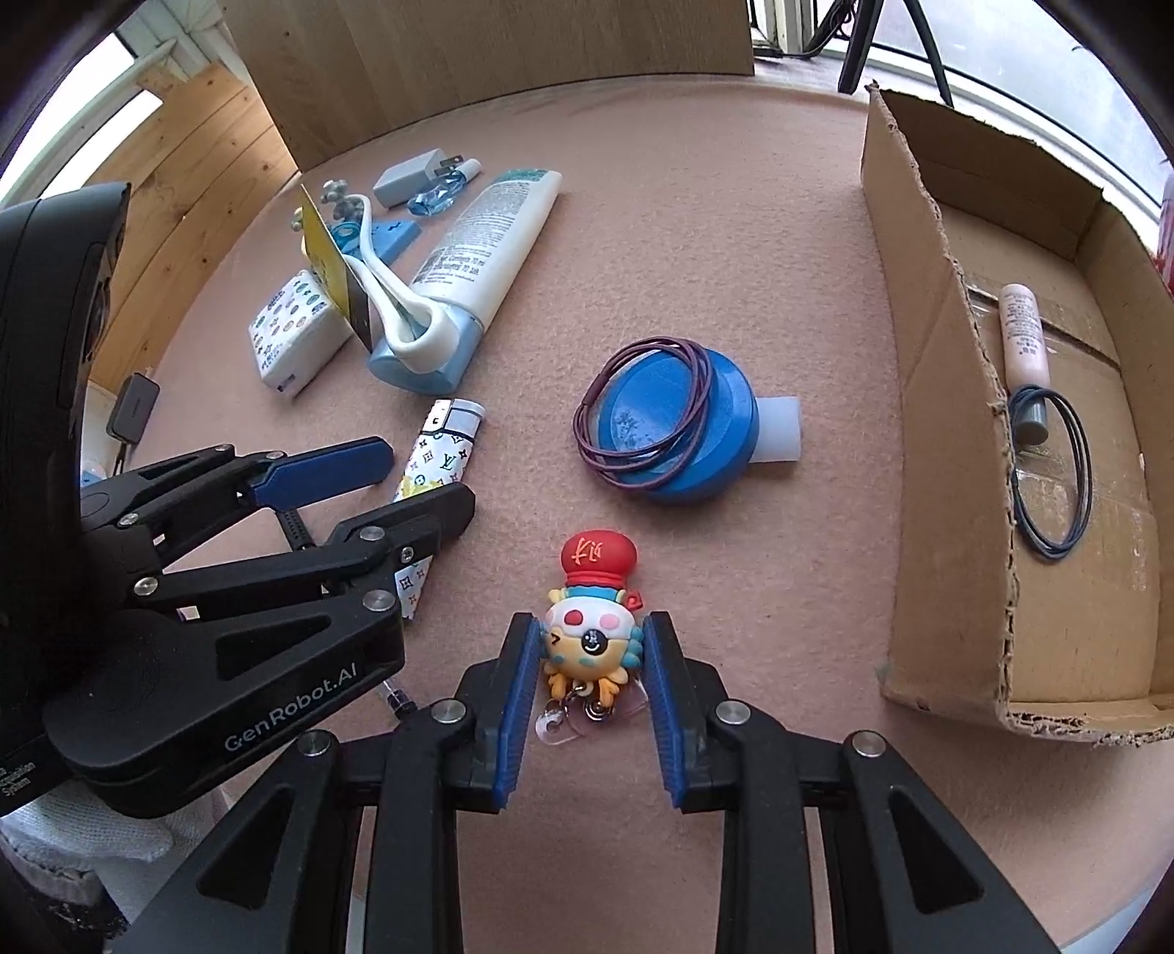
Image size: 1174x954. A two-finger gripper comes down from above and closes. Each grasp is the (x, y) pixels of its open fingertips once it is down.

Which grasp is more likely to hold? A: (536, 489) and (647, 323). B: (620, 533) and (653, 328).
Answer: B

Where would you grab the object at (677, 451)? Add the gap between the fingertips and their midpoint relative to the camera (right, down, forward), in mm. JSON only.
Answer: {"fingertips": [[618, 535], [727, 351]], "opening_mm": 74, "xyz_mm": [28, -23, 138]}

